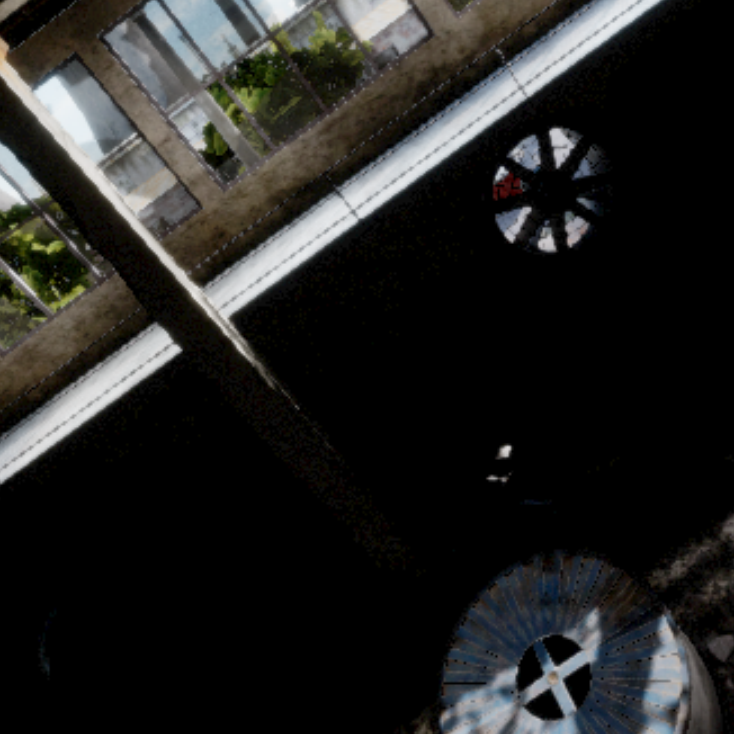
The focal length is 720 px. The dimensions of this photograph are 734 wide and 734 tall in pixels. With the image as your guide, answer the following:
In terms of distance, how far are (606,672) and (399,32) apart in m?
28.4

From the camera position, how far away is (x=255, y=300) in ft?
27.0

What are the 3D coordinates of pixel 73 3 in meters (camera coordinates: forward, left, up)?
(8.84, 3.81, 4.75)

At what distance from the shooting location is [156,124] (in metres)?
9.63

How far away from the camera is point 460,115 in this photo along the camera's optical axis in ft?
29.3

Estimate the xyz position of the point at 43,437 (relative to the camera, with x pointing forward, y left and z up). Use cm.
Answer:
(867, 373, -73)

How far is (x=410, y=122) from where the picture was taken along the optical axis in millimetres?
9939

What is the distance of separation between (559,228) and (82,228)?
271 inches

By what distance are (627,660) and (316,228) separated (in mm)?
5759

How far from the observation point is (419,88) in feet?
32.0

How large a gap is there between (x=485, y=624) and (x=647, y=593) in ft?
4.71

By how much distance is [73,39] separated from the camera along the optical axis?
908 centimetres

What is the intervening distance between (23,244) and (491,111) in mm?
23950

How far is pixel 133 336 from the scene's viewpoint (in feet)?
35.6

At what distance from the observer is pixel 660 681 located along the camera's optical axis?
5.51 meters

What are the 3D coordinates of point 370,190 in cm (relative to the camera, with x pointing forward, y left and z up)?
(881, -5, 227)

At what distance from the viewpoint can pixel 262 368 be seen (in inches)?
321

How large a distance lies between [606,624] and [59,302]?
23.1 meters
